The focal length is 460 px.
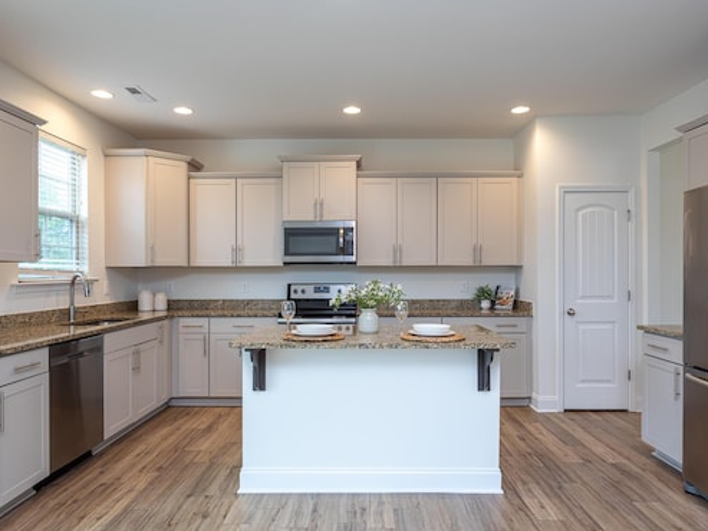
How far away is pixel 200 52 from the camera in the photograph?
9.94 ft

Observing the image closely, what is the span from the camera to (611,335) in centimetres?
405

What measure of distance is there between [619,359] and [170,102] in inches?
176

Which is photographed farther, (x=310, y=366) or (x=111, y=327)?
(x=111, y=327)

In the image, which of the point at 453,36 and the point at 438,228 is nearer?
the point at 453,36

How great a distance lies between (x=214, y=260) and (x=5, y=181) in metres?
2.08

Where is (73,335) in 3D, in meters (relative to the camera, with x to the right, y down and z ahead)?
(-1.73, 0.44, 2.99)

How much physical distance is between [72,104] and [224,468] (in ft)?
10.3

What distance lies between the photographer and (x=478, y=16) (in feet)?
8.27

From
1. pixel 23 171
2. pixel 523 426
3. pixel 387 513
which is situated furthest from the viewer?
pixel 523 426

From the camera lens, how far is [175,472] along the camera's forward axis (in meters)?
2.99

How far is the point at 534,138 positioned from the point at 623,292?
1.62m

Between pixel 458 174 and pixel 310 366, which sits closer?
pixel 310 366

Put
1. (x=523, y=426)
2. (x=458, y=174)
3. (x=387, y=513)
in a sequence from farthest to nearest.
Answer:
1. (x=458, y=174)
2. (x=523, y=426)
3. (x=387, y=513)

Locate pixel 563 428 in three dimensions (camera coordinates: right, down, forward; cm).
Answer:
(171, 133, 365)

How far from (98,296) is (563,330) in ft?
13.7

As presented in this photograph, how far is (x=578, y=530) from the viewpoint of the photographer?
86.0 inches

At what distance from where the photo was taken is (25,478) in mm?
2578

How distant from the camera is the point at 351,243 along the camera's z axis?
4.53 metres

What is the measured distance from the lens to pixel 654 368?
297 centimetres

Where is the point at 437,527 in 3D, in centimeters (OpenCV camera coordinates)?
(42, 130, 225)

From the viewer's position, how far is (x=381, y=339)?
2.52 m

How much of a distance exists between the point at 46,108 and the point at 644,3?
13.2 ft
